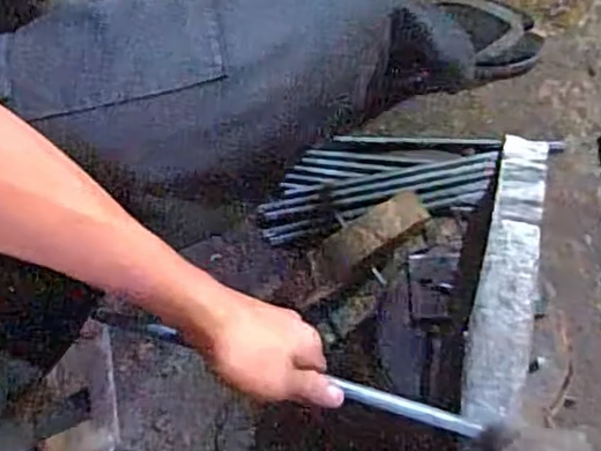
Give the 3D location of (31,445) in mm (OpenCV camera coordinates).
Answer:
(-183, 149, 447)

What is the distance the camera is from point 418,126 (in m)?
0.908

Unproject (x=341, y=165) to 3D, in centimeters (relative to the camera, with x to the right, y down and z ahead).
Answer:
(5.3, -8.0, 88.4)

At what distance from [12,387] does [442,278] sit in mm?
414

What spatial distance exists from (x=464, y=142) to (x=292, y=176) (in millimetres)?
230

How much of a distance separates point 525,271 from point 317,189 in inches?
15.49

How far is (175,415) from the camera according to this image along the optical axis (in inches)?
33.18

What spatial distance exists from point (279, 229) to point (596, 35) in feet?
1.700

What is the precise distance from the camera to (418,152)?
2.891 feet

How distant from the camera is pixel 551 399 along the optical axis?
659 mm

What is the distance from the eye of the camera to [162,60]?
0.406m

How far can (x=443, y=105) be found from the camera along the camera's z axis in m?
0.909

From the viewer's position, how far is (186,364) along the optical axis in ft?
2.787

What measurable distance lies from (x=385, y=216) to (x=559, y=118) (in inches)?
14.37

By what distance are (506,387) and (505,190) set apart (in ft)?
0.491

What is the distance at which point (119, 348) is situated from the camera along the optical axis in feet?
2.769

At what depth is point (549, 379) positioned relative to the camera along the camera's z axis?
661 mm

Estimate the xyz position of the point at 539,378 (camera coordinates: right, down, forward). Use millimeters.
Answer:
(226, 145, 658)
